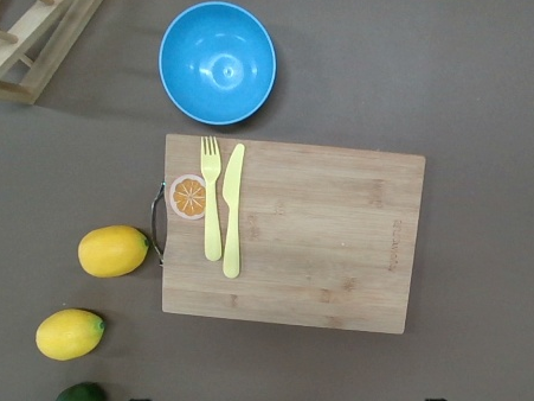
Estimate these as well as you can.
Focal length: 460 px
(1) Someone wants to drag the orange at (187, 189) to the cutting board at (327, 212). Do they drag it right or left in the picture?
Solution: right
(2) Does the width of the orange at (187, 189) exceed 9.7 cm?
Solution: Nope.
